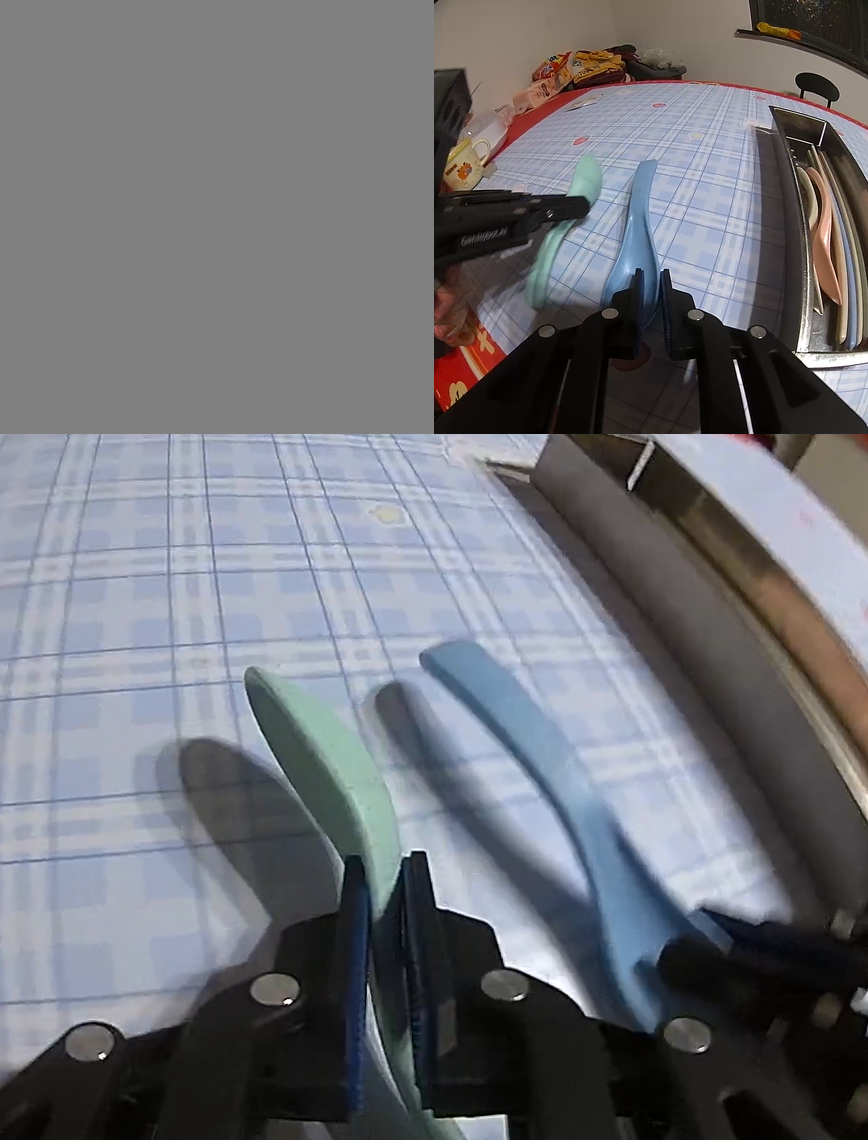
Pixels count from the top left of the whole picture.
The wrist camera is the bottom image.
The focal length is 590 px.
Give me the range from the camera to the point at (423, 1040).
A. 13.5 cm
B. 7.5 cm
B. 7.5 cm
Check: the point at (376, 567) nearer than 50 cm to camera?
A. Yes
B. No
A. Yes
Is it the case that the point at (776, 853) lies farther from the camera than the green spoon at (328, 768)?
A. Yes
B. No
A. Yes
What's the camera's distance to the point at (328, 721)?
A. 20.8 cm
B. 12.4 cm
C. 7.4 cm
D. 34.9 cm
B. 12.4 cm
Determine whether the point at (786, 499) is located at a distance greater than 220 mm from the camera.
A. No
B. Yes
B. Yes
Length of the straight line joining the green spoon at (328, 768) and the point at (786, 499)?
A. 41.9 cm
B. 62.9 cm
B. 62.9 cm
